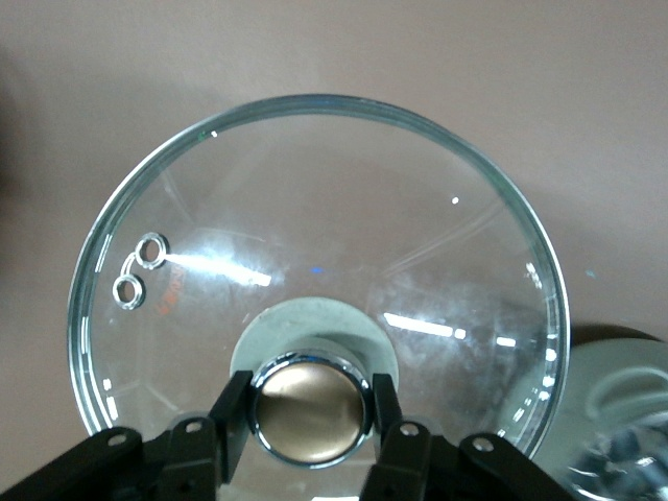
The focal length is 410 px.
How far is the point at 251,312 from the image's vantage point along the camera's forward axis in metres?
0.204

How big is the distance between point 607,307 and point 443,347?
1.006ft

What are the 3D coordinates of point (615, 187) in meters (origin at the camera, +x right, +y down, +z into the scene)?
(0.277, -0.067, 0.399)

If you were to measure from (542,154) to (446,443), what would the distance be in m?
0.364

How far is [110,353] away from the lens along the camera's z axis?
0.197m

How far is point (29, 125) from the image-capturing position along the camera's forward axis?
44.8 centimetres

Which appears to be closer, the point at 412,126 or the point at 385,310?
the point at 412,126

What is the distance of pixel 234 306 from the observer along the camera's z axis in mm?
204

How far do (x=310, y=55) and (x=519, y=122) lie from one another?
0.708 feet

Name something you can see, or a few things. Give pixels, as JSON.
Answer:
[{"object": "lid", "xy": [313, 252]}]

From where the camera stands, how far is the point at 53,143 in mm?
451

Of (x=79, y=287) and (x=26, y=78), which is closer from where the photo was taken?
(x=79, y=287)

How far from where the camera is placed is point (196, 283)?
0.659ft

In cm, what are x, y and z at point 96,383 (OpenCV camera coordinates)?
(-11.8, 6.3, 19.6)

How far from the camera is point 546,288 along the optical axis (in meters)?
0.194

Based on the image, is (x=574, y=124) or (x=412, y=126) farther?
(x=574, y=124)

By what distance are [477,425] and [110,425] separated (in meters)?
0.186

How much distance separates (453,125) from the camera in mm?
402
